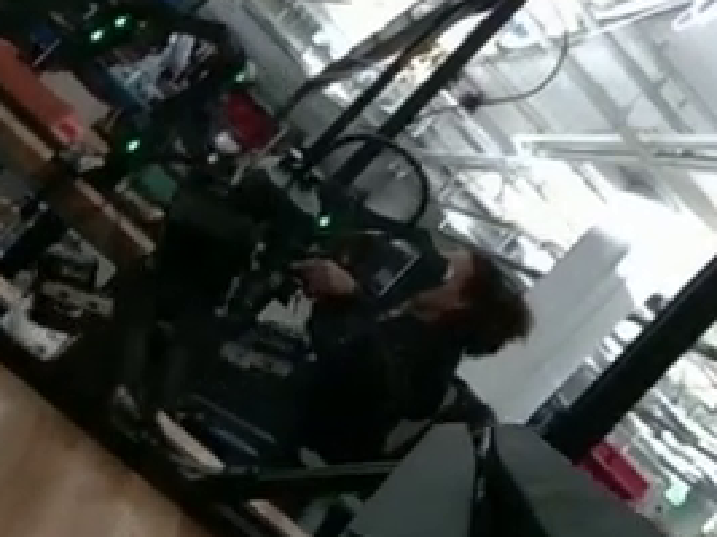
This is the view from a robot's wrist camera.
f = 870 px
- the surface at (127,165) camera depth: 188.3 cm
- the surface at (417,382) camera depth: 214.7 cm
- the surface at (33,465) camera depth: 61.3 cm
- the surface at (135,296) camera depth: 73.0 cm
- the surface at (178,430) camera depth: 86.2 cm
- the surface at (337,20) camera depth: 523.2 cm
